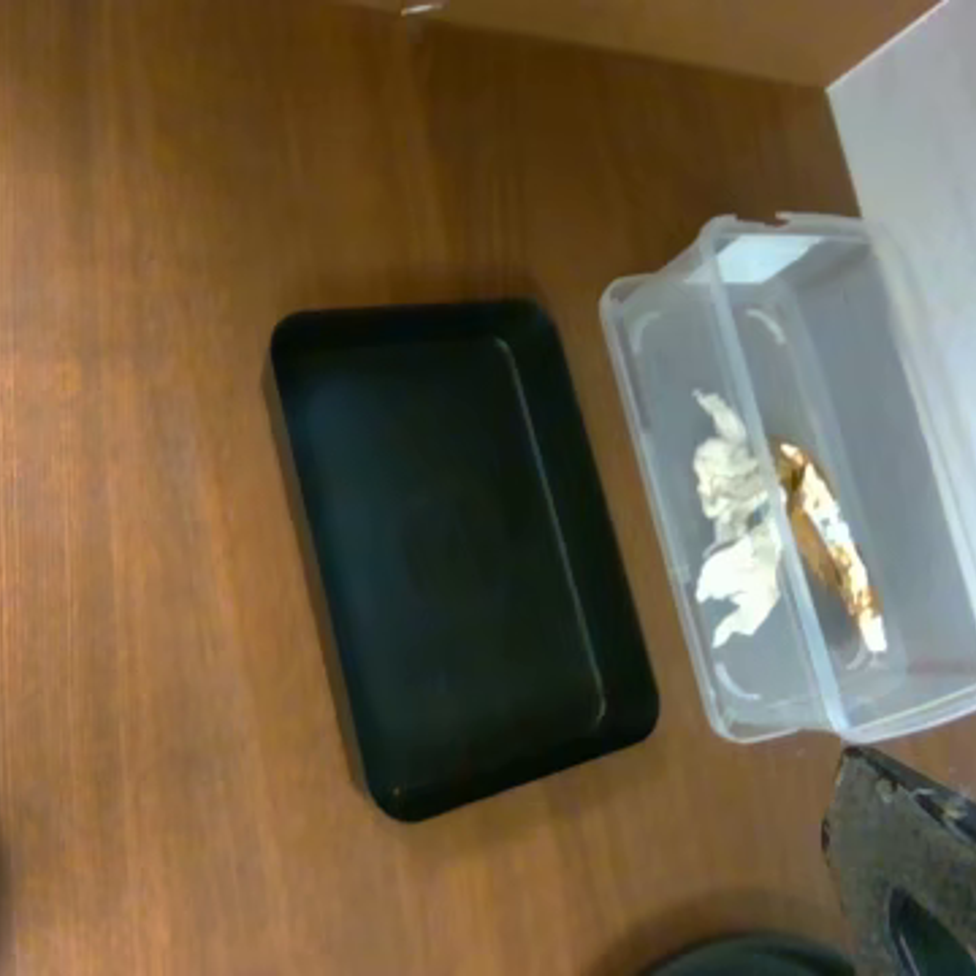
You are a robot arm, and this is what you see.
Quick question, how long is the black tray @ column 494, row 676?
28.3 centimeters.
